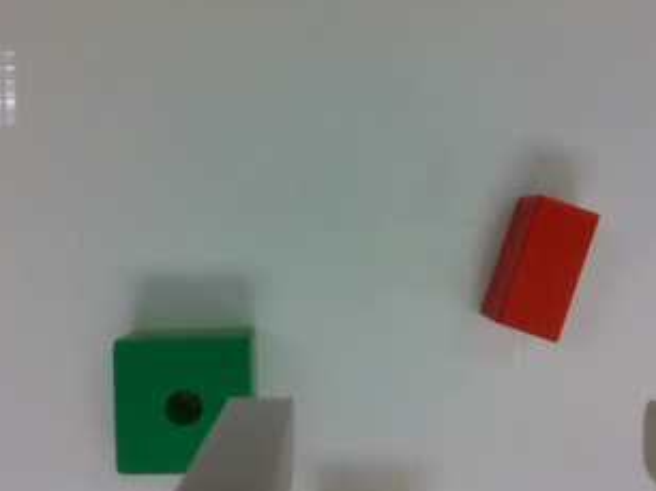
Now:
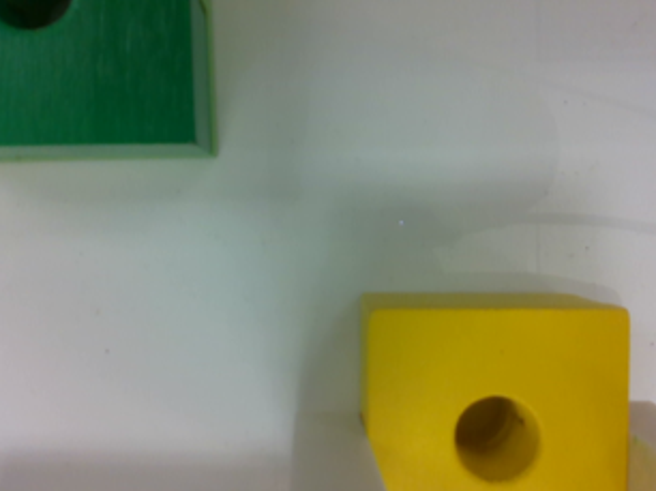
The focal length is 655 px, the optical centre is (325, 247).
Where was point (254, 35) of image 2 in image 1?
[276, 392]
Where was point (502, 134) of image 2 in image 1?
[394, 439]
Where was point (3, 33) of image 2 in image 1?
[172, 428]
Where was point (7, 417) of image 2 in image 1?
out of view
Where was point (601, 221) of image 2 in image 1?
[442, 481]
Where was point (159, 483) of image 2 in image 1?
out of view
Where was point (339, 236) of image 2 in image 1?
[316, 487]
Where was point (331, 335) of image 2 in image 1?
out of view
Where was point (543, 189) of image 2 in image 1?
[414, 465]
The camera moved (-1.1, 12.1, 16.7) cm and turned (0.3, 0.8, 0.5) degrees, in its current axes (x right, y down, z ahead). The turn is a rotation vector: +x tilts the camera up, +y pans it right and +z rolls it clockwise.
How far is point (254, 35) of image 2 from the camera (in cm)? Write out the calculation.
Same point in image 1: (276, 392)
Lens distortion: small
Corrected for the turn = (276, 392) rotated by (-0.3, -0.8, -0.5) degrees = (268, 396)
Disparity in y = 396 - 35 = 361 px
Pixels from centre = 396 - 247 = 149 px
Depth = (focal length × move down - pixels from centre × move ahead) / disparity = (655 × 12.1 - 149 × 16.7) / 361 = (7925.5 - 2488.3) / 361 = 5437.2 / 361 = 15.1 cm
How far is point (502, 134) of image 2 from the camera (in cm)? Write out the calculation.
Same point in image 1: (394, 439)
Lens distortion: small
Corrected for the turn = (394, 439) rotated by (-0.3, -0.8, -0.5) degrees = (387, 442)
Disparity in y = 442 - 134 = 308 px
Pixels from centre = 442 - 247 = 195 px
Depth = (focal length × move down - pixels from centre × move ahead) / disparity = (655 × 12.1 - 195 × 16.7) / 308 = (7925.5 - 3256.5) / 308 = 4669 / 308 = 15.2 cm
